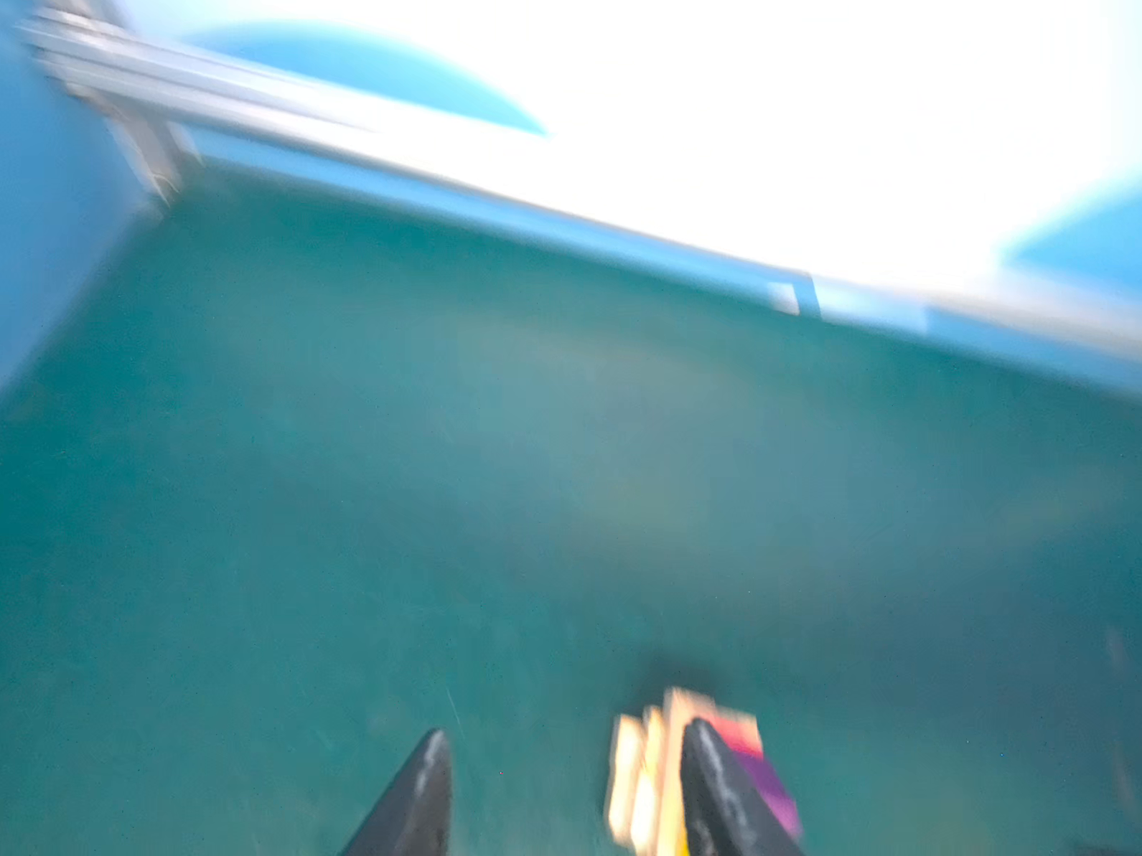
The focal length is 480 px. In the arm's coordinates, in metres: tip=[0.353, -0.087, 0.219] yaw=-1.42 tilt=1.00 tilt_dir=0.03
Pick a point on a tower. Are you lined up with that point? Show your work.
Tower: pixel (635, 777)
Where the gripper would land if lowered straight down: (488, 758)
Offset right in the image ≈ 0.079 m
Offset up in the image ≈ -0.009 m
Image right, in the arm's axes = (cos(yaw), sin(yaw)) = (cos(-1.42), sin(-1.42)) = (0.150, -0.989)
Image up, in the arm's axes = (-sin(yaw), cos(yaw)) = (0.989, 0.150)
Move = offset right × image right + offset up × image up = 0.079 × (0.150, -0.989) + (-0.009) × (0.989, 0.150) = (0.003, -0.079) m
Goal = tip + move = (0.353, -0.087) + (0.003, -0.079) = (0.356, -0.166) m
Length of the move = √(0.003² + (-0.079)²) = 0.079 m
Lined up (within 0.02 m)? 0.079 ≥ 0.02, so no
